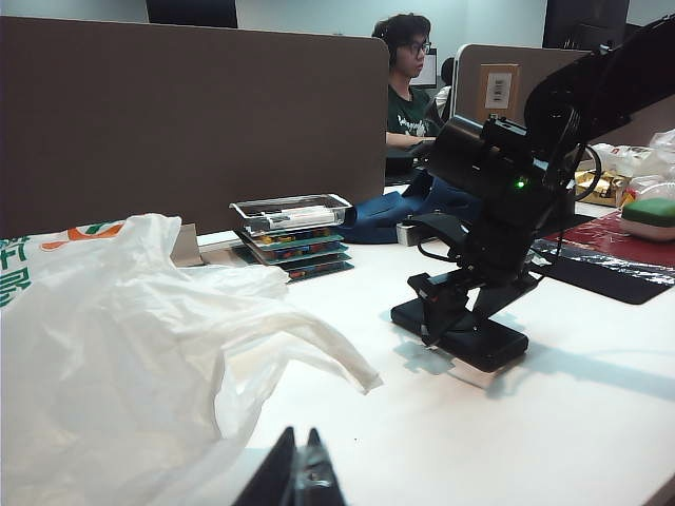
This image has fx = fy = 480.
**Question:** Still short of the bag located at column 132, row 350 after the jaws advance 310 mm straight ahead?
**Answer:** no

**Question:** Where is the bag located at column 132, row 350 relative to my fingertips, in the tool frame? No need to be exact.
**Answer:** left by 103 mm, then down by 86 mm, then forward by 129 mm

